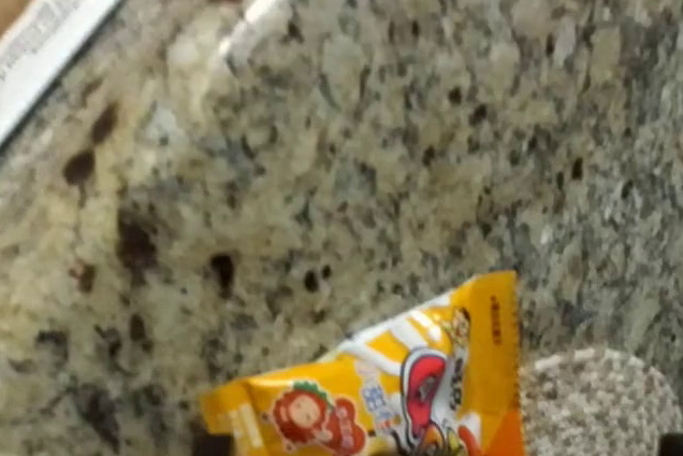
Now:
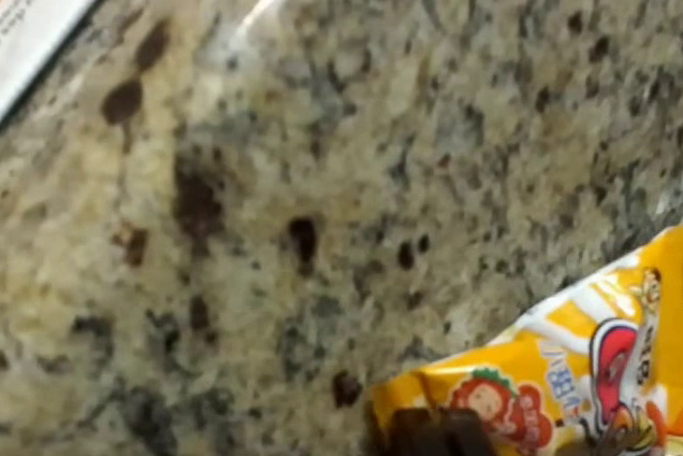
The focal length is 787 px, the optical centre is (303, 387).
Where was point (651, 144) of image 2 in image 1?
[532, 187]
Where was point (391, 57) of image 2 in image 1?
[294, 130]
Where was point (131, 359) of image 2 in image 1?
[82, 363]
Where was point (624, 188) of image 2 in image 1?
[508, 224]
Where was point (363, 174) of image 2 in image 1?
[272, 219]
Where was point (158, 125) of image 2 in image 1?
[106, 186]
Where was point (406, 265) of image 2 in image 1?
[311, 288]
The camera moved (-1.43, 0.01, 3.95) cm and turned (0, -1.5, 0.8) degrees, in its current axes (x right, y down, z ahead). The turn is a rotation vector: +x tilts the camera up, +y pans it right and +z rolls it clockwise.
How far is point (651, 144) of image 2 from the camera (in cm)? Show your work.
Same point in image 1: (532, 187)
Lens distortion: small
Corrected for the turn = (532, 187) rotated by (0, 1.5, -0.8) degrees = (552, 182)
Shift in x = 552 - 651 = -99 px
Pixels from centre = 552 - 303 = 249 px
Depth = (focal length * move right - pixels from centre * move ahead) / shift = (787 * (-1.43) - 249 * 3.95) / (-99) = (-1125.41 - 983.55) / (-99) = -2108.96 / (-99) = 21.3 cm
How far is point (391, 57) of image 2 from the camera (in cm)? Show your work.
Same point in image 1: (294, 130)
Lens distortion: small
Corrected for the turn = (294, 130) rotated by (0, 1.5, -0.8) degrees = (311, 130)
Shift in x = 311 - 391 = -80 px
Pixels from centre = 311 - 303 = 8 px
Depth = (focal length * move right - pixels from centre * move ahead) / shift = (787 * (-1.43) - 8 * 3.95) / (-80) = (-1125.41 - 31.6) / (-80) = -1157.01 / (-80) = 14.5 cm
